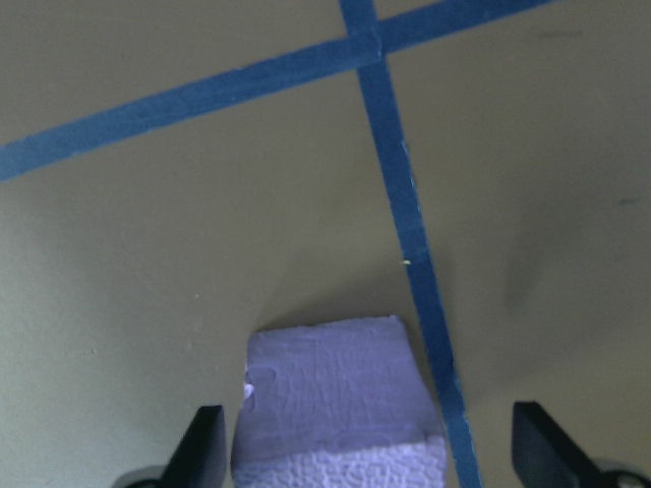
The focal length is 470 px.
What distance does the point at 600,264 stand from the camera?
0.179 meters

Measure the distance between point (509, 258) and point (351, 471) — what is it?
0.316 feet

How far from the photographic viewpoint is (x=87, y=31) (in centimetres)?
14.3

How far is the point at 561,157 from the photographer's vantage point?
0.536ft

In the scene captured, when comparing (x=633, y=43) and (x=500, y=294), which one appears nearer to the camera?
(x=633, y=43)

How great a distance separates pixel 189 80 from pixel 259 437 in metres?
0.110

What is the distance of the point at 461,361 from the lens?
19.2cm

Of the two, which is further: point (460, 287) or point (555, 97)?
point (460, 287)

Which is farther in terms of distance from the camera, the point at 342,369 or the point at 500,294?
the point at 500,294

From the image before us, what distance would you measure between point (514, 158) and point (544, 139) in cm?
1.2

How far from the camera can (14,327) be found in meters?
0.177

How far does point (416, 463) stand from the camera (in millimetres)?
126

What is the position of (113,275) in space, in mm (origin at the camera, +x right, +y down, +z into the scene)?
(-79, 12, 171)

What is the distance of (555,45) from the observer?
0.494 ft

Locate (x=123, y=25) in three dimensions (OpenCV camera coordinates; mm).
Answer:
(-63, -66, 143)

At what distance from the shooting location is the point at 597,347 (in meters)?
0.192

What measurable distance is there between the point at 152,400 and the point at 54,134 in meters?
0.108

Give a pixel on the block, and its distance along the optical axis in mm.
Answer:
[331,391], 145 mm
